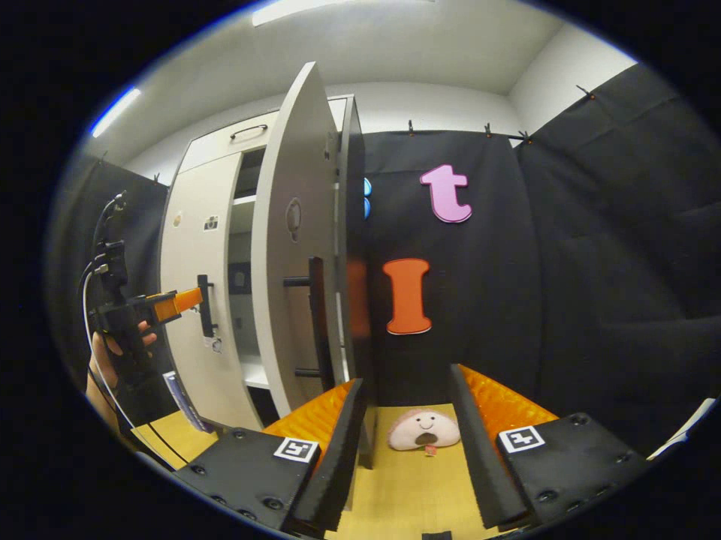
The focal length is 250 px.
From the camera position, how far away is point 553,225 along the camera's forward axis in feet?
1.793

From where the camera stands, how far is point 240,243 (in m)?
0.623

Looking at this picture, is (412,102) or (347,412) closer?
(347,412)

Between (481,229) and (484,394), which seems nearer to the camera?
(484,394)

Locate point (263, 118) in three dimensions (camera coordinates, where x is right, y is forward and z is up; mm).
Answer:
(-231, 402, 374)

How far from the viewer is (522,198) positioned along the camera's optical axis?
2.038 feet

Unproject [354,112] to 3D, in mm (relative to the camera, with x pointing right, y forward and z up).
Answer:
(-28, 398, 368)

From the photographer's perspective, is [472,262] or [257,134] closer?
[257,134]

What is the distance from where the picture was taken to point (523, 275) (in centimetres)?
60.2

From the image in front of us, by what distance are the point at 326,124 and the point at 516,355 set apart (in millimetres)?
807

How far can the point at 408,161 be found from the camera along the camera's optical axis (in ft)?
2.257

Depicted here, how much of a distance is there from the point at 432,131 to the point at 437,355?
84.4cm

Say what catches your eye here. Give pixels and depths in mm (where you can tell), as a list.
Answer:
- wooden floor (405,487)
- soft round toy (423,429): 397 mm

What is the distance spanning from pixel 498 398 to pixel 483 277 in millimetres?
613

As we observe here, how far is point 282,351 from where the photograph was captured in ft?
0.496

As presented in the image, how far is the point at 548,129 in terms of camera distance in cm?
48.9

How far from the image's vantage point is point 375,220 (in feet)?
2.242

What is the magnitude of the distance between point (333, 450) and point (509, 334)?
0.711m
